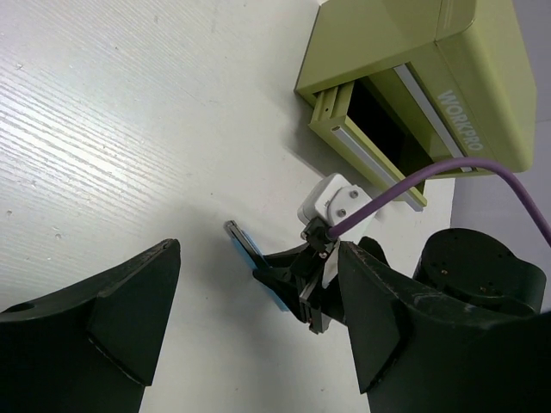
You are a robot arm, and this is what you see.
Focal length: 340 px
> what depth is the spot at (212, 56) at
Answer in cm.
34.8 centimeters
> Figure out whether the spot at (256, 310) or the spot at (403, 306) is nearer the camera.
The spot at (403, 306)
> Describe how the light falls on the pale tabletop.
The light is soft, with a brighter sheen on the left side and faint shadows near the objects.
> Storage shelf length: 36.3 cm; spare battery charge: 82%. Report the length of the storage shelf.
The storage shelf is 36.3 cm long.
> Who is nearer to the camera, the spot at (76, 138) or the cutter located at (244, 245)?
The spot at (76, 138)
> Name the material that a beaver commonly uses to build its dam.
A beaver commonly builds its dam from wood, such as branches and logs.
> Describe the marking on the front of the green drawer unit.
It has the word WORKPRO printed in white capital letters.
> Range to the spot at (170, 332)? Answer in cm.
31.3 centimeters
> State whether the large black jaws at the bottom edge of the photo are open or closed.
They are open.
